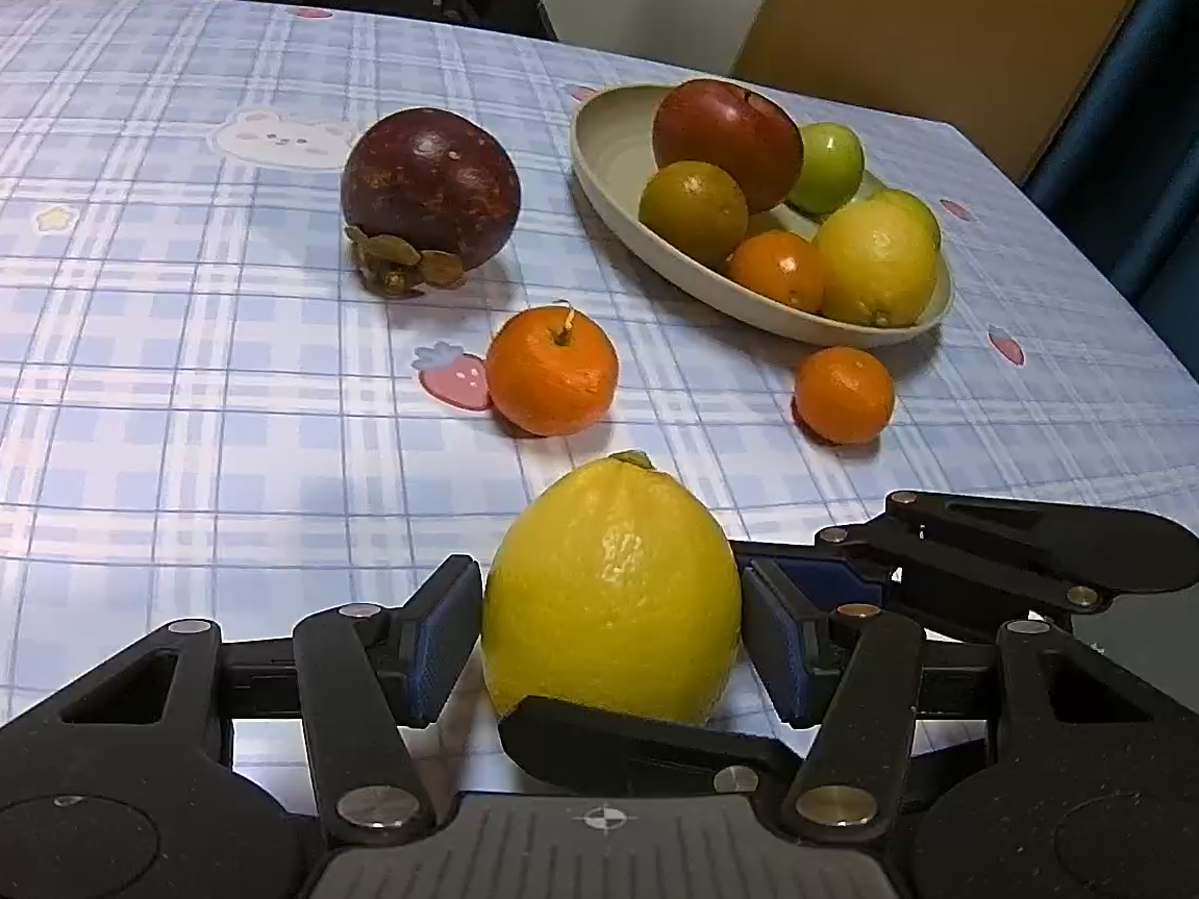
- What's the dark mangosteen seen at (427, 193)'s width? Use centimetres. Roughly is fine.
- Around 6 centimetres, I'd say.
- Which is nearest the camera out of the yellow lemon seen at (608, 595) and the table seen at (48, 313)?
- That's the yellow lemon.
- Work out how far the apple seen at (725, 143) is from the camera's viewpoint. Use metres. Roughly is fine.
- 0.31 metres.
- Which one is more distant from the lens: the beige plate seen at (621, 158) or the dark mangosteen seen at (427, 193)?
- That's the beige plate.
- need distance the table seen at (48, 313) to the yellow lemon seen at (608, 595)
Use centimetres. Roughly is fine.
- Best guess: 20 centimetres.
